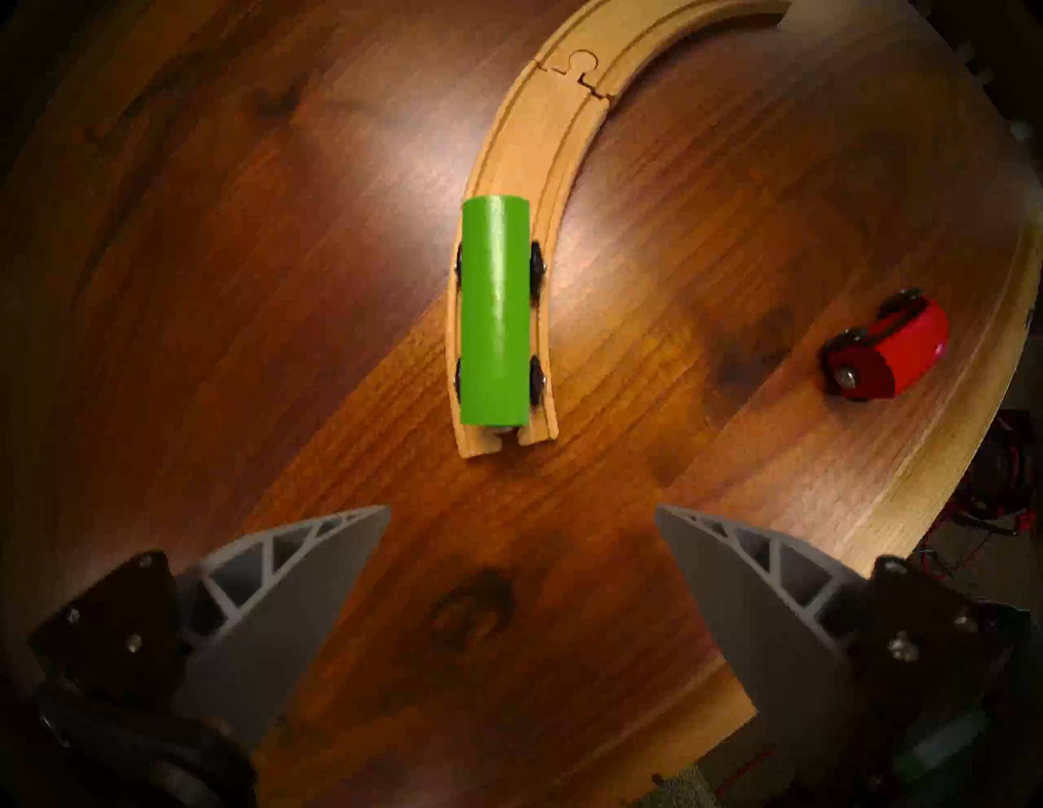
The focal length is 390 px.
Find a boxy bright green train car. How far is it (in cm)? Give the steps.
Location: (498, 256)
Opposite edges: (499, 195), (499, 429)
Size in pixels = 429 − 195 = 234 px
Real size ≈ 7.1 cm
Depth = focal length × real size ÷ size in pixels = 390 × 7.1 ÷ 234 = 11.8 cm
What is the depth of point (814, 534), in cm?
16.6
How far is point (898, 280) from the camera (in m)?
0.162
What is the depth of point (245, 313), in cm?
16.5
